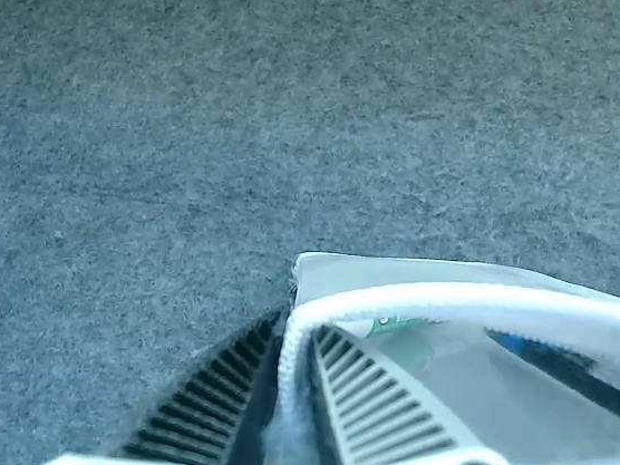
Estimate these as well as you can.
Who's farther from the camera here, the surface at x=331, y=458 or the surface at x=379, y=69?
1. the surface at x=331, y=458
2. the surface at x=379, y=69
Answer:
2. the surface at x=379, y=69
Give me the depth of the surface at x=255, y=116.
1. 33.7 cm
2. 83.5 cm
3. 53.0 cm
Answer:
1. 33.7 cm
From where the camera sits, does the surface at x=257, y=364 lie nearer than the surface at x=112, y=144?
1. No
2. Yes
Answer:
2. Yes
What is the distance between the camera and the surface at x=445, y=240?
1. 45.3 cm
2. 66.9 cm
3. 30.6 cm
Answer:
3. 30.6 cm
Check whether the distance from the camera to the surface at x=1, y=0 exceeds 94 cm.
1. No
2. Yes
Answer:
1. No
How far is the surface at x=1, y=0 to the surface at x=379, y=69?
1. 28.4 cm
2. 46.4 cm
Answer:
1. 28.4 cm
